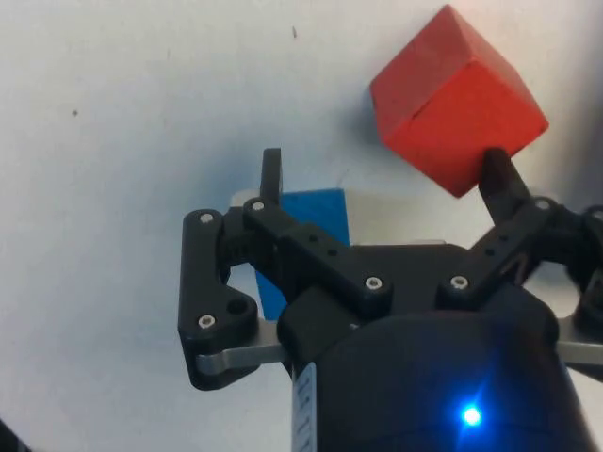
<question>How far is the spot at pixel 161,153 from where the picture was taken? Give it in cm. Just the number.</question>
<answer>29.8</answer>
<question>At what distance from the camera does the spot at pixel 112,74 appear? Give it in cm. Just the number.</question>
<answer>26.9</answer>
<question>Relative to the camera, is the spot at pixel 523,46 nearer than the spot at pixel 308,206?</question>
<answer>yep</answer>
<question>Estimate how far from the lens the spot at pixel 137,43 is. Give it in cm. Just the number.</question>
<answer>25.9</answer>
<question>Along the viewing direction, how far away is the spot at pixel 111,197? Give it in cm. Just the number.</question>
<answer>31.7</answer>
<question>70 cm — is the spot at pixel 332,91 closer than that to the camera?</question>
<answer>yep</answer>
